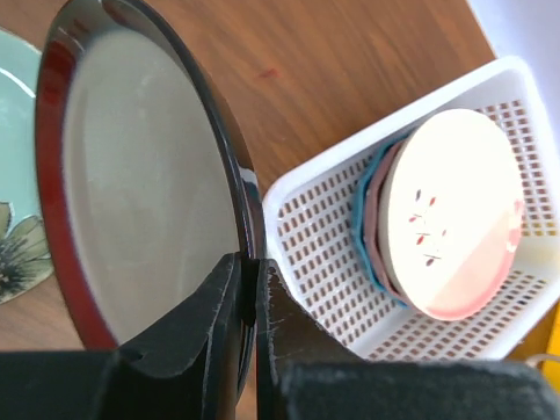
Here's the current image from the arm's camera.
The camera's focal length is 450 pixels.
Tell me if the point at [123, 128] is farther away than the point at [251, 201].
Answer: yes
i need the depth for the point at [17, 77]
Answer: The depth is 0.304 m.
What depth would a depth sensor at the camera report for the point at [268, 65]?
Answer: Close to 0.421 m.
